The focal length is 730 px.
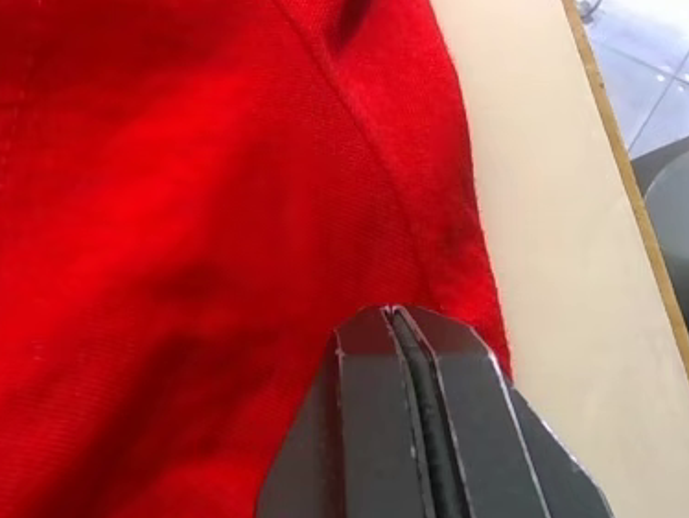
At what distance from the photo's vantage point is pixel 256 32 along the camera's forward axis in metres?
0.116

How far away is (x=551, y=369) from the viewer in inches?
4.39

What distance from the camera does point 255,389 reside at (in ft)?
0.309

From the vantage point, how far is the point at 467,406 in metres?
0.069

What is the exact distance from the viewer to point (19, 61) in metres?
0.099

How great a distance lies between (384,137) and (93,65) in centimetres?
4.5

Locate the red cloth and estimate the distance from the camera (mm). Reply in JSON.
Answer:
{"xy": [358, 246], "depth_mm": 104}

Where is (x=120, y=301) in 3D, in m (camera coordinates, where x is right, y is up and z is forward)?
(-0.028, -0.005, 0.088)

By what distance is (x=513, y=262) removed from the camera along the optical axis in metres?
0.119

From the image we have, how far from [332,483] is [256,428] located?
3.2 centimetres

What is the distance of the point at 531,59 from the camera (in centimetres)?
14.3

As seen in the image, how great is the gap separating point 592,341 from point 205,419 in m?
0.061

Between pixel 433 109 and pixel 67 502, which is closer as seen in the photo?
pixel 67 502

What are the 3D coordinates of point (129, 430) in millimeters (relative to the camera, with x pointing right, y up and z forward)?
(-26, -20, 85)

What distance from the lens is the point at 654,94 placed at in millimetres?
1134

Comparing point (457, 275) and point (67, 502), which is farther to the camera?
point (457, 275)

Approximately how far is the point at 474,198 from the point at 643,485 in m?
0.051

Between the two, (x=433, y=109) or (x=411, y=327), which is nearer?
(x=411, y=327)
